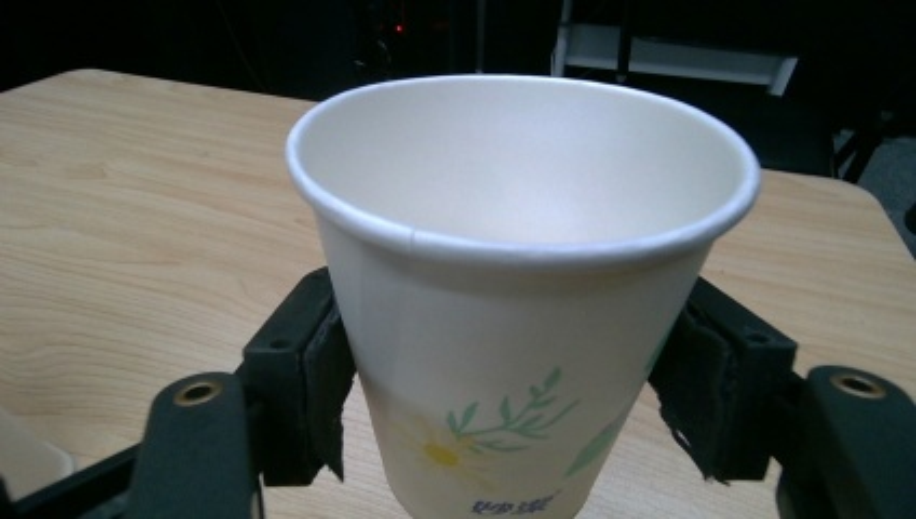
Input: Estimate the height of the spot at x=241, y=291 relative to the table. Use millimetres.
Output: Approximately 0 mm.
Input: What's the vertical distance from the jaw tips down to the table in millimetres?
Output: Approximately 105 mm.
